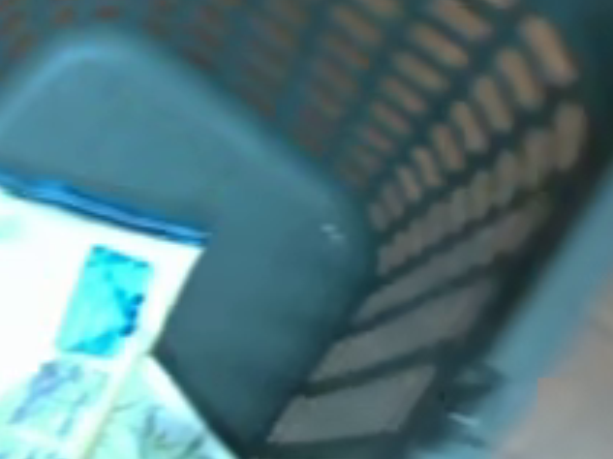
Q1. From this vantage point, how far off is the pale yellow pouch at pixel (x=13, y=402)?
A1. About 0.431 m.

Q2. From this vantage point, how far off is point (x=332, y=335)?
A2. About 0.509 m.

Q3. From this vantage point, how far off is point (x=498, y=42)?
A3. About 0.357 m.

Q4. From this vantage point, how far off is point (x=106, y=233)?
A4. About 0.478 m.

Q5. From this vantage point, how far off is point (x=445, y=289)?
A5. About 0.360 m.

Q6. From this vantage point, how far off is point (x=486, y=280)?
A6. About 0.320 m.

